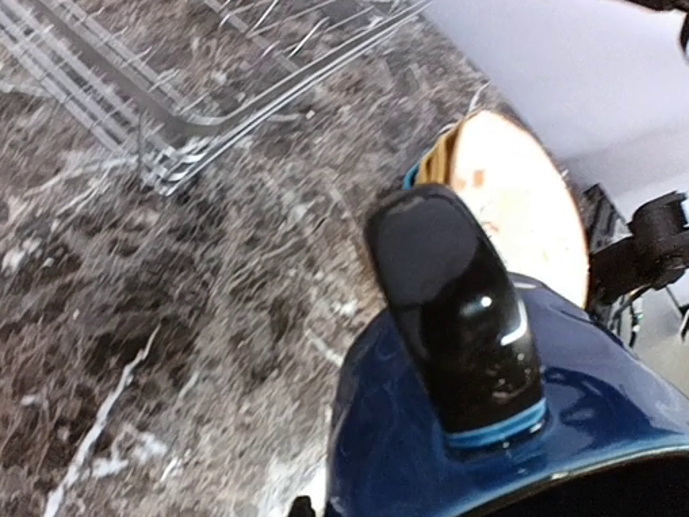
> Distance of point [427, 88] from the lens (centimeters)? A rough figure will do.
About 51 centimeters from the camera.
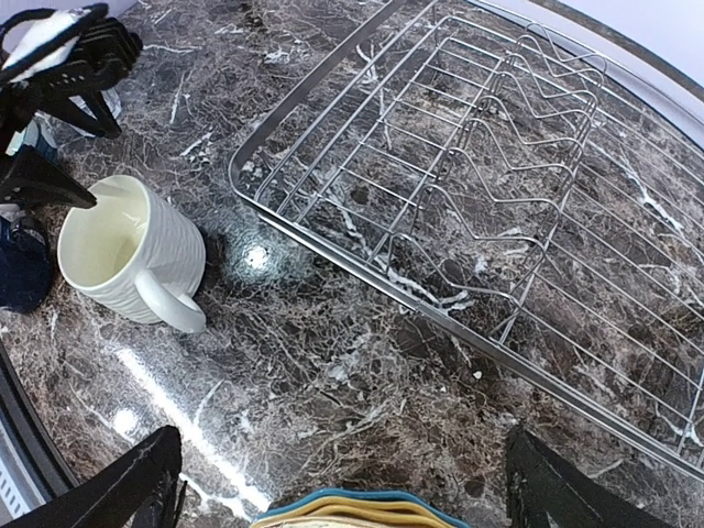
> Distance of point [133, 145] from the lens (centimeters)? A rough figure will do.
About 36 centimeters from the camera.
